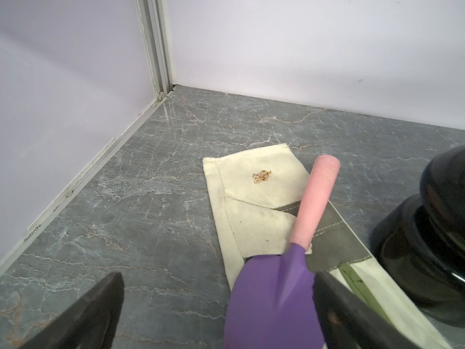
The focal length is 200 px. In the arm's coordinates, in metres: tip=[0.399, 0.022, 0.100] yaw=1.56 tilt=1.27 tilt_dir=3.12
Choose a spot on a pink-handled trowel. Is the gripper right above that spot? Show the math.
Pink-handled trowel: pixel (316, 199)
Where the gripper would land: (212, 323)
Error right in the image ≈ 0.102 m
Error up in the image ≈ 0.086 m
Image right, in the arm's axes = (cos(yaw), sin(yaw)) = (cos(1.56), sin(1.56)) = (0.011, 1.000)
Image up, in the arm's axes = (-sin(yaw), cos(yaw)) = (-1.000, 0.011)
Move = error right × image right + error up × image up = 0.102 × (0.011, 1.000) + 0.086 × (-1.000, 0.011) = (-0.085, 0.103) m
New position = tip + move = (0.399, 0.022) + (-0.085, 0.103) = (0.314, 0.125) m
Length of the move = √((-0.085)² + 0.103²) = 0.134 m
Lined up (within 0.02 m)? 0.134 ≥ 0.02, so no
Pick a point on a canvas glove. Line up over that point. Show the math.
Canvas glove: pixel (249, 187)
Where the gripper would land: (212, 323)
Error right in the image ≈ 0.044 m
Error up in the image ≈ 0.119 m
Image right, in the arm's axes = (cos(yaw), sin(yaw)) = (cos(1.56), sin(1.56)) = (0.011, 1.000)
Image up, in the arm's axes = (-sin(yaw), cos(yaw)) = (-1.000, 0.011)
Move = error right × image right + error up × image up = 0.044 × (0.011, 1.000) + 0.119 × (-1.000, 0.011) = (-0.119, 0.045) m
New position = tip + move = (0.399, 0.022) + (-0.119, 0.045) = (0.280, 0.067) m
Length of the move = √((-0.119)² + 0.045²) = 0.127 m
Lined up before the move (within 0.02 m)? 0.127 ≥ 0.02, so no
